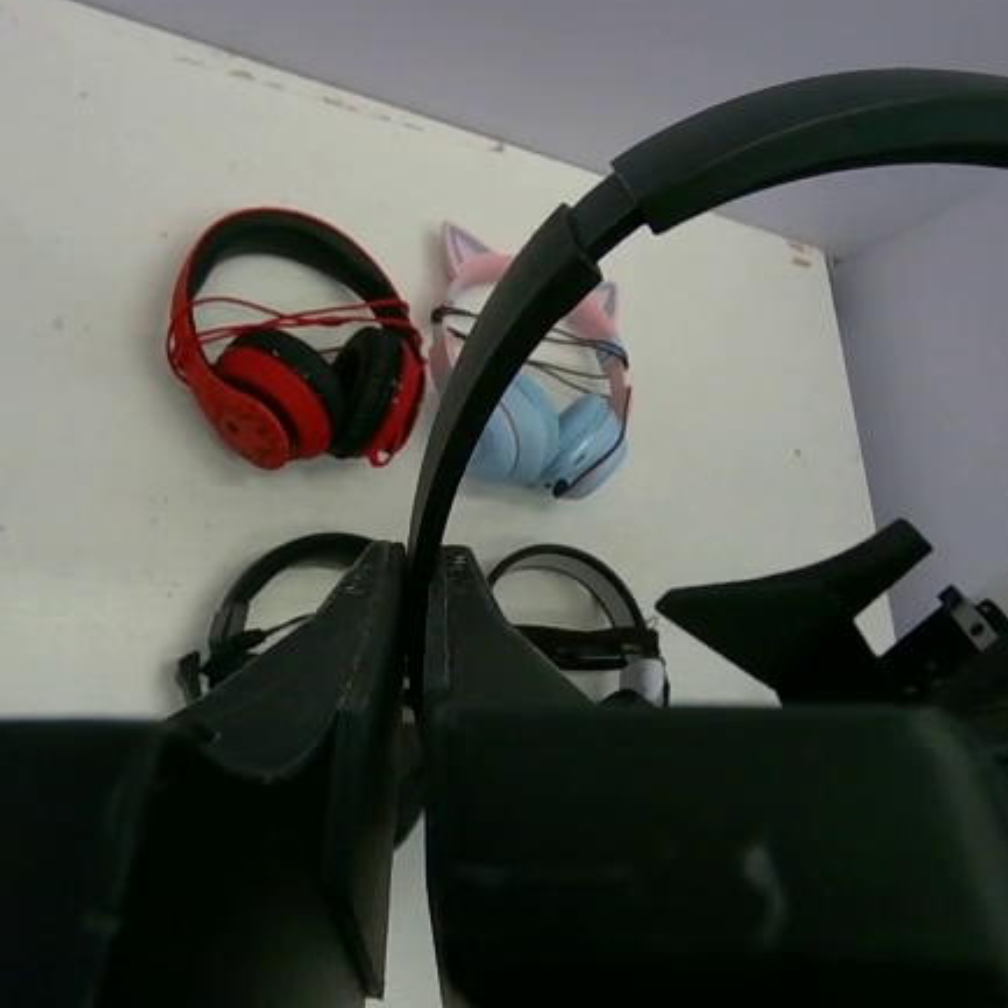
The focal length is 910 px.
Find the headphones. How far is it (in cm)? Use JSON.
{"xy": [278, 403], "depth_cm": 53.6}
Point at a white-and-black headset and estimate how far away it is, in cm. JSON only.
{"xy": [890, 117], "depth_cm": 9.0}
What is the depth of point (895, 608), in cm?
95.5
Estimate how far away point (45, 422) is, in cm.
53.7
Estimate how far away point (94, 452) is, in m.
0.548
